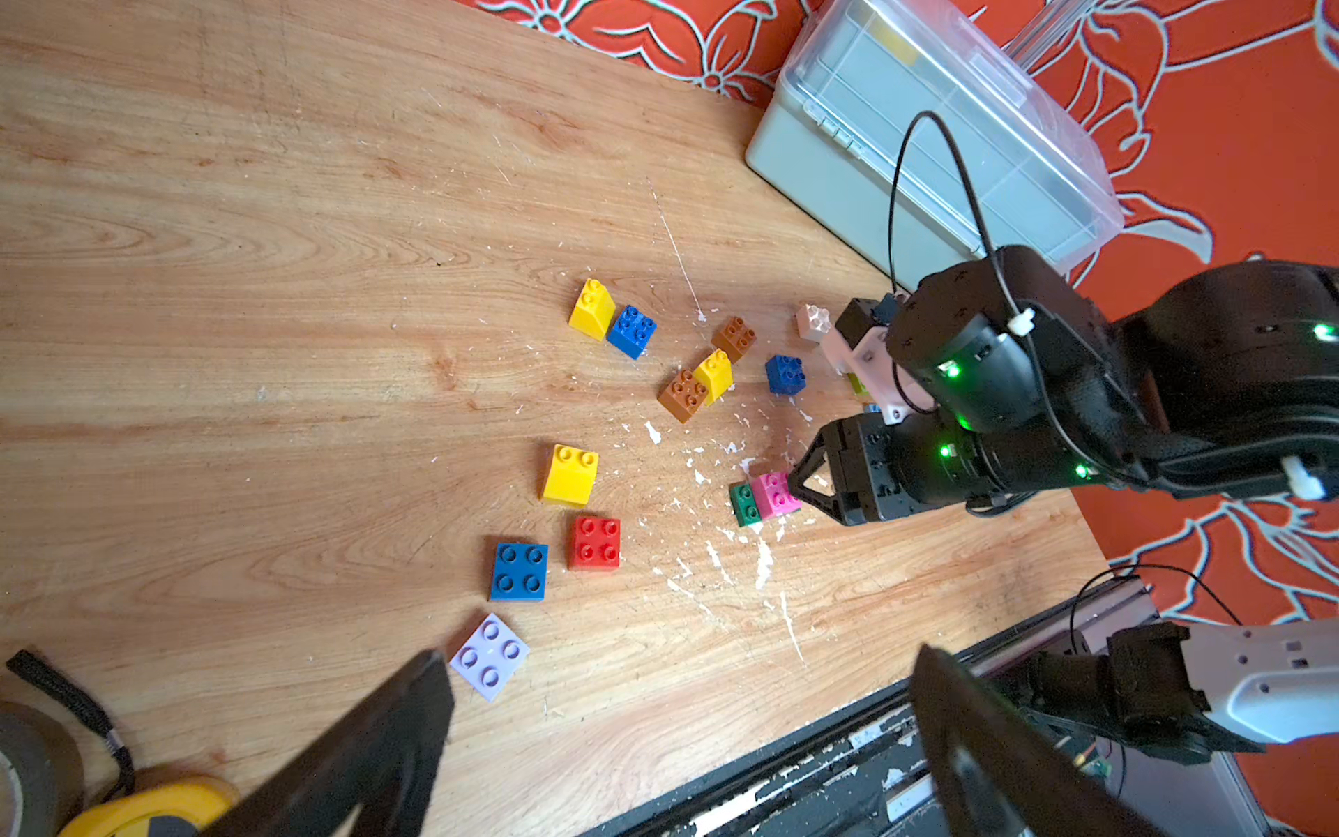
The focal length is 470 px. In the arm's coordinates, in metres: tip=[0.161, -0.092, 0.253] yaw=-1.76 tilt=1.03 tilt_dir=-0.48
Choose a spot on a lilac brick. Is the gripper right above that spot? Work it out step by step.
Lilac brick: pixel (495, 652)
Spot straight below the gripper: (512, 672)
Gap right in the image ≈ -0.011 m
Gap up in the image ≈ 0.010 m
Image right, in the arm's axes = (cos(yaw), sin(yaw)) = (cos(-1.76), sin(-1.76)) = (-0.188, -0.982)
Image up, in the arm's axes = (-sin(yaw), cos(yaw)) = (0.982, -0.188)
Move = gap right × image right + gap up × image up = -0.011 × (-0.188, -0.982) + 0.010 × (0.982, -0.188) = (0.012, 0.009) m
Target = tip + move = (0.161, -0.092) + (0.012, 0.009) = (0.173, -0.083) m
Length of the move = √(0.012² + 0.009²) = 0.015 m
Lined up (within 0.02 m)? 0.015 < 0.02, so yes
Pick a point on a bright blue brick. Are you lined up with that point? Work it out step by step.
Bright blue brick: pixel (523, 559)
Spot straight below the gripper: (512, 672)
Gap right in the image ≈ -0.002 m
Gap up in the image ≈ 0.060 m
Image right, in the arm's axes = (cos(yaw), sin(yaw)) = (cos(-1.76), sin(-1.76)) = (-0.188, -0.982)
Image up, in the arm's axes = (-sin(yaw), cos(yaw)) = (0.982, -0.188)
Move = gap right × image right + gap up × image up = -0.002 × (-0.188, -0.982) + 0.060 × (0.982, -0.188) = (0.059, -0.009) m
Target = tip + move = (0.161, -0.092) + (0.059, -0.009) = (0.220, -0.101) m
Length of the move = √(0.059² + (-0.009)²) = 0.060 m
Lined up (within 0.02 m)? 0.060 ≥ 0.02, so no
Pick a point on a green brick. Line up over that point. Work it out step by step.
Green brick: pixel (741, 495)
Spot straight below the gripper: (512, 672)
Gap right in the image ≈ 0.170 m
Gap up in the image ≈ 0.123 m
Image right, in the arm's axes = (cos(yaw), sin(yaw)) = (cos(-1.76), sin(-1.76)) = (-0.188, -0.982)
Image up, in the arm's axes = (-sin(yaw), cos(yaw)) = (0.982, -0.188)
Move = gap right × image right + gap up × image up = 0.170 × (-0.188, -0.982) + 0.123 × (0.982, -0.188) = (0.089, -0.190) m
Target = tip + move = (0.161, -0.092) + (0.089, -0.190) = (0.250, -0.282) m
Length of the move = √(0.089² + (-0.190)²) = 0.210 m
Lined up before the move (within 0.02 m)? 0.210 ≥ 0.02, so no
